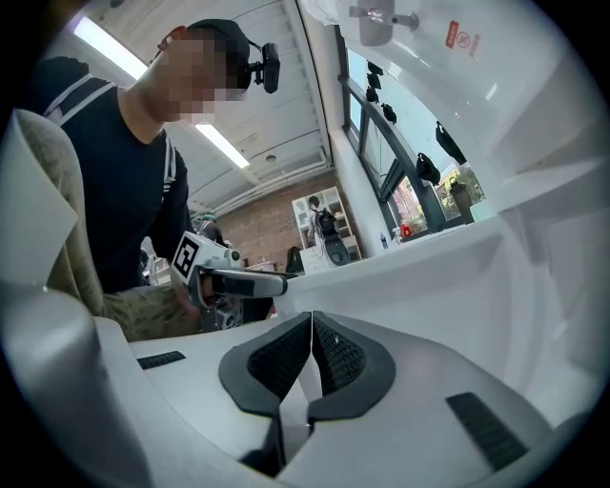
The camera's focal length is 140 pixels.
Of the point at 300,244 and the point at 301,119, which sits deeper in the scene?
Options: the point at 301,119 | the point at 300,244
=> the point at 300,244
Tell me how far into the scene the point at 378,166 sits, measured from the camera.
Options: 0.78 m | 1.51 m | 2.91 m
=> 1.51 m
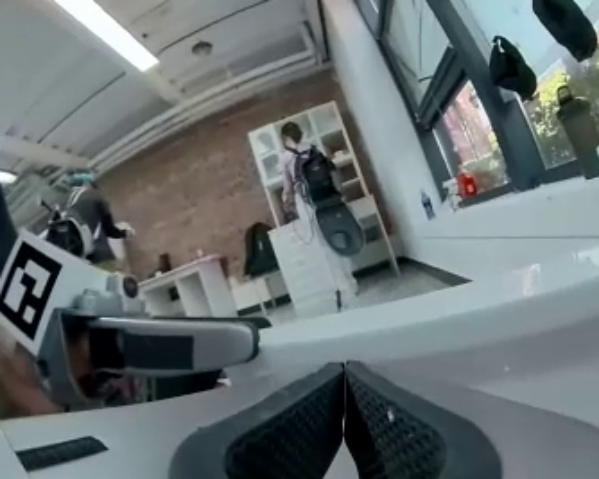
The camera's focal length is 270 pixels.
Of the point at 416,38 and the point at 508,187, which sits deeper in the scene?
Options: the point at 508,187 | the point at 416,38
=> the point at 416,38
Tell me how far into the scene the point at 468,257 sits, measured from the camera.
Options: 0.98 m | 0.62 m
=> 0.98 m
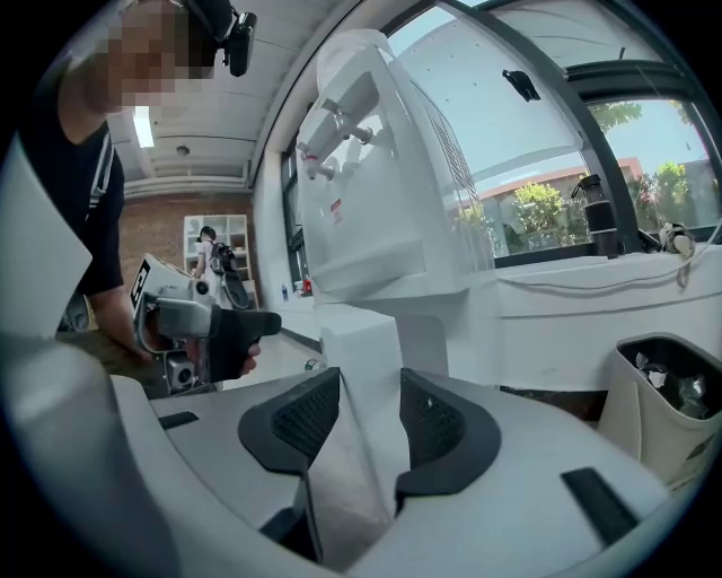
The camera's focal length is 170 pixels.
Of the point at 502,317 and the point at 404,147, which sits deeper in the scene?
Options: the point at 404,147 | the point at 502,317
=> the point at 502,317
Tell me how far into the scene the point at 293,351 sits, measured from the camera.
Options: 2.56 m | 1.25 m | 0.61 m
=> 1.25 m
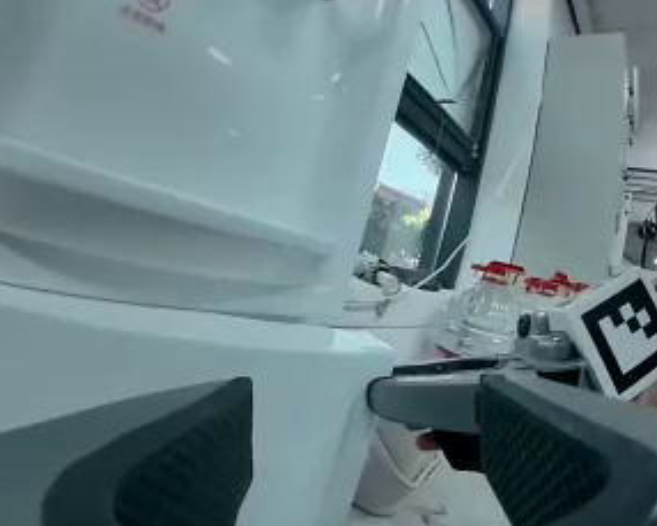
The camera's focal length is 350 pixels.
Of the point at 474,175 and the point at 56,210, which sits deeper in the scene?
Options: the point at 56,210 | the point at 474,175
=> the point at 474,175
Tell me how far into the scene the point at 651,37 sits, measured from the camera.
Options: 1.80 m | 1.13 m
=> 1.80 m
